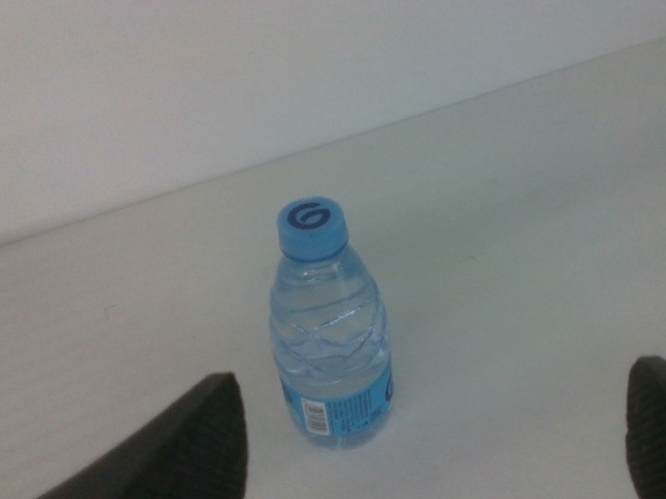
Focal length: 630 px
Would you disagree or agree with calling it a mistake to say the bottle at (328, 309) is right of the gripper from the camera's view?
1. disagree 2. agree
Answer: 2
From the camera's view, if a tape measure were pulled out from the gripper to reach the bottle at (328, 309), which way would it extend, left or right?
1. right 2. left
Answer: 2
